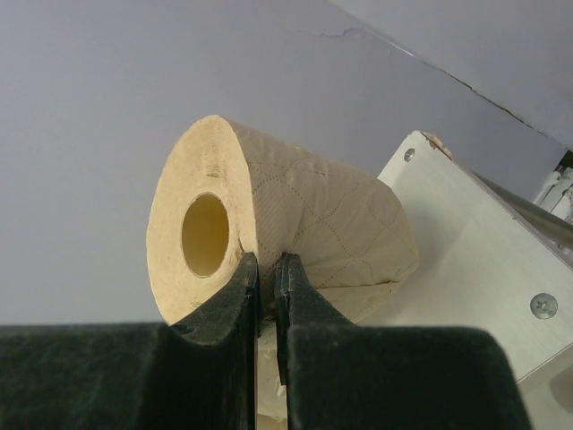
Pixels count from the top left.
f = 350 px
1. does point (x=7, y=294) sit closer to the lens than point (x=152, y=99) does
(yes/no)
No.
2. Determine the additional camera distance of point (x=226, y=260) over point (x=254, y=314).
Looks like 68 mm.
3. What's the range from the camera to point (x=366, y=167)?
Approximately 463 mm.
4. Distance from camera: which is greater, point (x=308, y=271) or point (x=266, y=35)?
Point (x=266, y=35), I'd say.
